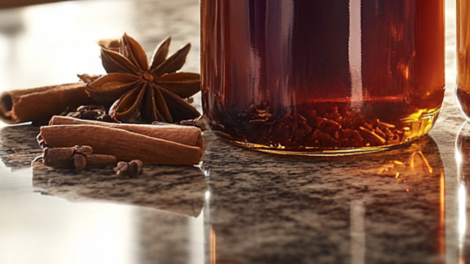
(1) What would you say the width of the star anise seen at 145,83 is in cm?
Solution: About 3.8 centimetres.
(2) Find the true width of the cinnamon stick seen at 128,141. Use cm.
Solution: About 1.0 centimetres.
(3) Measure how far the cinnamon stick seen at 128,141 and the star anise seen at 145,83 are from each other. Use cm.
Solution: About 4.7 centimetres.
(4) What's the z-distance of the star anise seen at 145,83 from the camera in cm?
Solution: About 62.0 centimetres.
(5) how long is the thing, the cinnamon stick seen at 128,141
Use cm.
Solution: About 5.3 centimetres.
